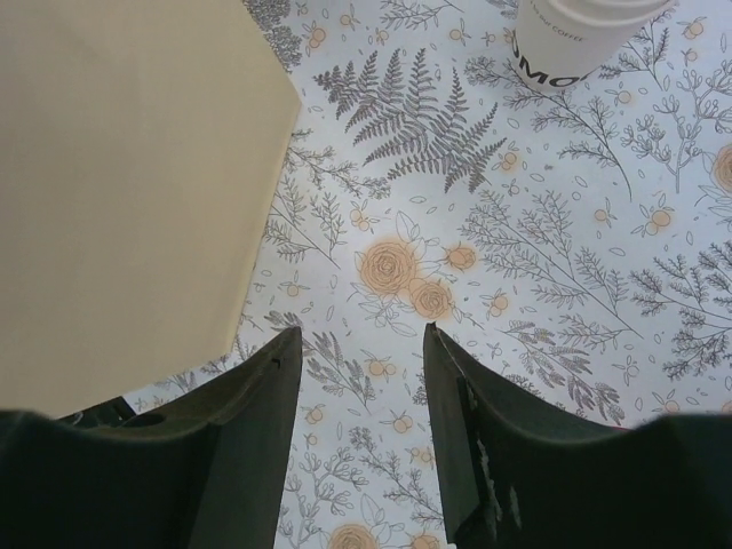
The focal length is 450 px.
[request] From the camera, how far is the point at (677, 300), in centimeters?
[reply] About 32.3 centimeters.
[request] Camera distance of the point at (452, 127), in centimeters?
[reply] Somewhere near 34.5 centimeters.
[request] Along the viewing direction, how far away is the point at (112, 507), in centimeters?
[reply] About 4.6 centimeters from the camera.
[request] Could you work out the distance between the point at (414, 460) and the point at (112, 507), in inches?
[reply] Close to 12.8 inches.
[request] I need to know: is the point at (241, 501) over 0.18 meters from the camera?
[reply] no
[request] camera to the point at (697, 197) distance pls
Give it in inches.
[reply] It's 12.7 inches away.
